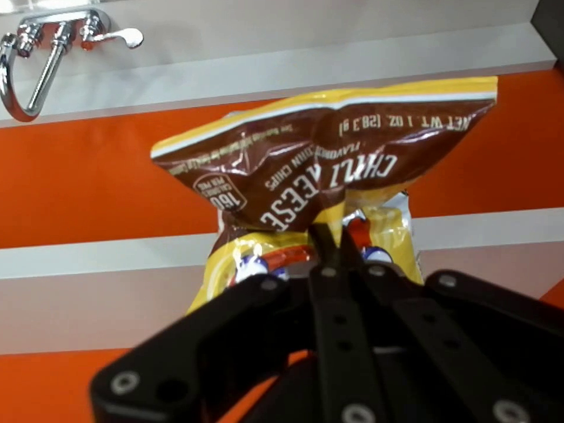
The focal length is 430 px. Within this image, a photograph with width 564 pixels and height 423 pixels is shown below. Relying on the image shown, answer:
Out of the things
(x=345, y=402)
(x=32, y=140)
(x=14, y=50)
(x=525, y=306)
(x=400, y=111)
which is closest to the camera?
(x=345, y=402)

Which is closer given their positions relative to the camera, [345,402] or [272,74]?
[345,402]

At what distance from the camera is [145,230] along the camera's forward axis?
1.902ft

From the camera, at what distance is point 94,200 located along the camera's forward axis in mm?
615

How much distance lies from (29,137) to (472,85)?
73.7cm

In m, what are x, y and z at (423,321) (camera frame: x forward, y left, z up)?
(0.099, -0.031, -0.025)

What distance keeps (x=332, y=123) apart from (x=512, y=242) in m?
0.213

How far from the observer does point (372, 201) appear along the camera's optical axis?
15.8cm

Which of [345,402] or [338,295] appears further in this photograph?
[338,295]

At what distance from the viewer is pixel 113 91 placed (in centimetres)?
72.2

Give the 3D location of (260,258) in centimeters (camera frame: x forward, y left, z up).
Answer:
(15.5, 0.8, -1.7)

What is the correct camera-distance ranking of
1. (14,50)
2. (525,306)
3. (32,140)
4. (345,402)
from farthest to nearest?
(32,140) > (14,50) > (525,306) > (345,402)

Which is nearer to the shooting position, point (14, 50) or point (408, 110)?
point (408, 110)

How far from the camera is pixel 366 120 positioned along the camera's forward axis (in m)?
0.141

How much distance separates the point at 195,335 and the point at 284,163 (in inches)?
2.59

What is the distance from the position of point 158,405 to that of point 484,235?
271mm

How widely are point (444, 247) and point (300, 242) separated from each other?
17.1 cm

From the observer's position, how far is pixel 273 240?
0.160m

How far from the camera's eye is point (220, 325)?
102mm

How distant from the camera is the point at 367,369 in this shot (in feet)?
0.269

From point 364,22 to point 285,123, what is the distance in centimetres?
65.4

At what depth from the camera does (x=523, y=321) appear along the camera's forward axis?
0.107m

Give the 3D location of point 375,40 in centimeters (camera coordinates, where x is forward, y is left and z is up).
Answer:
(74.4, -15.6, 29.0)
